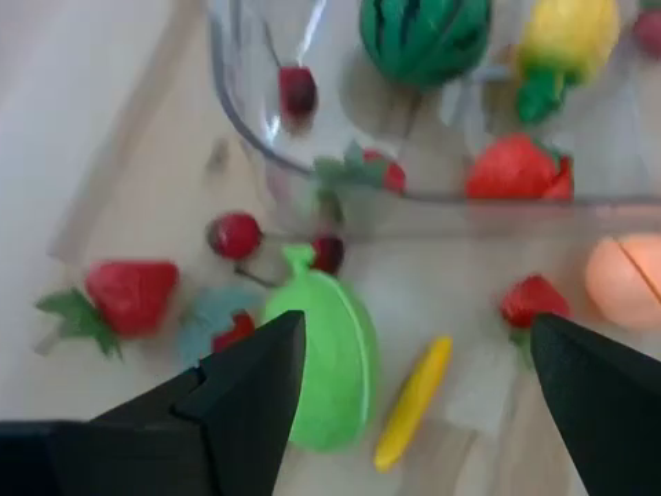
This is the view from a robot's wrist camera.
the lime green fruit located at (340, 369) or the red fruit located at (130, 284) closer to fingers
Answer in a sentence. The fingertips lie closer to one of the lime green fruit located at (340, 369) and the red fruit located at (130, 284): the lime green fruit.
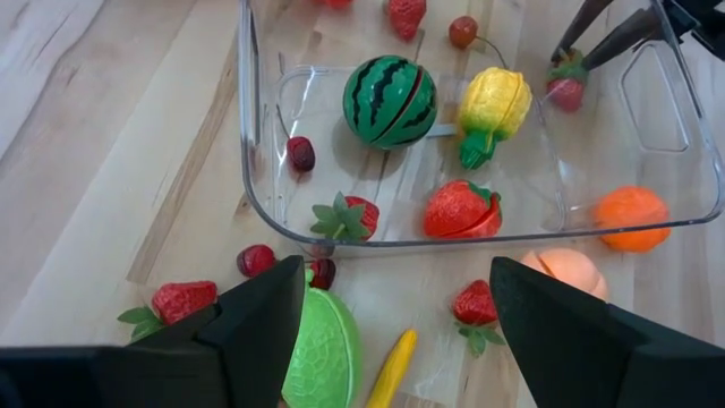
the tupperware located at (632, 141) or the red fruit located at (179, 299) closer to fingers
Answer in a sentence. The fingertips lie closer to one of the tupperware located at (632, 141) and the red fruit located at (179, 299): the red fruit.
